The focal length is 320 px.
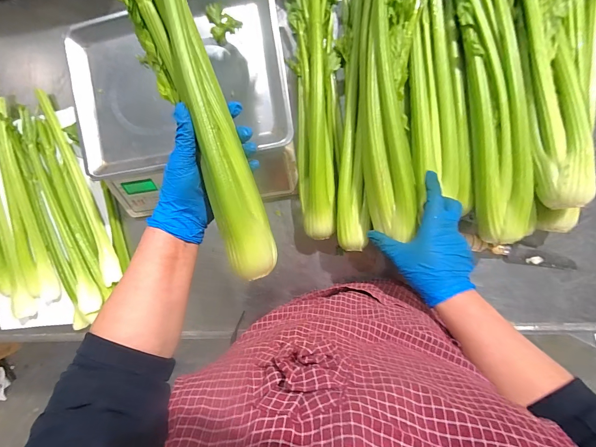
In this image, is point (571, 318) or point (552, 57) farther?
point (571, 318)

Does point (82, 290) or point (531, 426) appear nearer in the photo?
point (531, 426)

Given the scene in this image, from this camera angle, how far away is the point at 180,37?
1.021ft

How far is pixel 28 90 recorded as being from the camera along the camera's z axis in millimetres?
616

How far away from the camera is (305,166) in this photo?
525 millimetres

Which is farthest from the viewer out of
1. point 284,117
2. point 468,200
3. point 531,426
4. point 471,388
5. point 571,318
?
point 571,318

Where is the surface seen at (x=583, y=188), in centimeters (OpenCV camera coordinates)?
(37.0, -4.4, 44.3)

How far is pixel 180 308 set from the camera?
1.166 ft

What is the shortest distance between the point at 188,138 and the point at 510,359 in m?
0.409

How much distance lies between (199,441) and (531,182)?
51.2cm

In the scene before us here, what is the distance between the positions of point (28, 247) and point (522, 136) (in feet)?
2.917

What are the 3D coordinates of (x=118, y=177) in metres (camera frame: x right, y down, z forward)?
(-0.310, -0.079, 0.521)

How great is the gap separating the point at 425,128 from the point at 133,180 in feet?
1.594

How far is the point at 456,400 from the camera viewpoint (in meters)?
0.208

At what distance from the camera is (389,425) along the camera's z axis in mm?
176

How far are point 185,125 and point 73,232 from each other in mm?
432

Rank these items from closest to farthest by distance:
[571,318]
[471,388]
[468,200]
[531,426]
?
[531,426] → [471,388] → [468,200] → [571,318]

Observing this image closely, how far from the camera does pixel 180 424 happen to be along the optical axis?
7.45 inches

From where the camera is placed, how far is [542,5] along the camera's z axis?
494 mm

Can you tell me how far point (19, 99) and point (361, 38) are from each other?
0.672 metres

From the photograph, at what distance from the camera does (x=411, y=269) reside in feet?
1.365

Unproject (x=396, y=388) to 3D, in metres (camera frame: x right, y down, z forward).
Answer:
(0.061, 0.106, 0.204)

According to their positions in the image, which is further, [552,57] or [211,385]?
[552,57]
